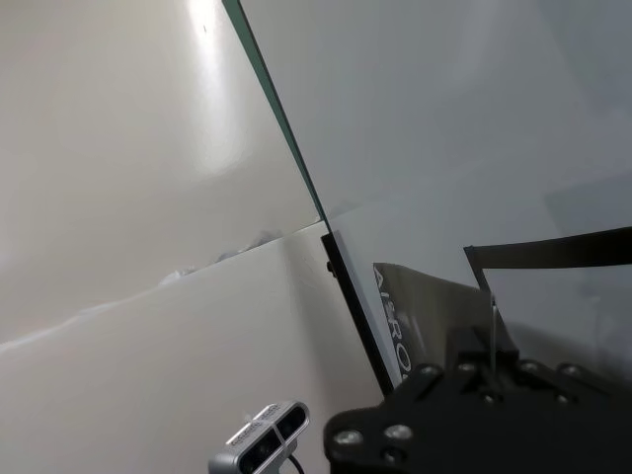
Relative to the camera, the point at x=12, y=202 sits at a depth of 112.8 centimetres.
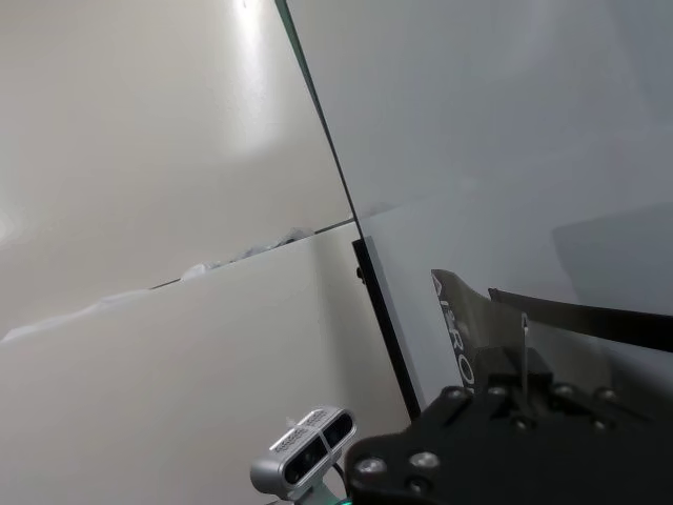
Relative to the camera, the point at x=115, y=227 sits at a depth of 115.1 centimetres.
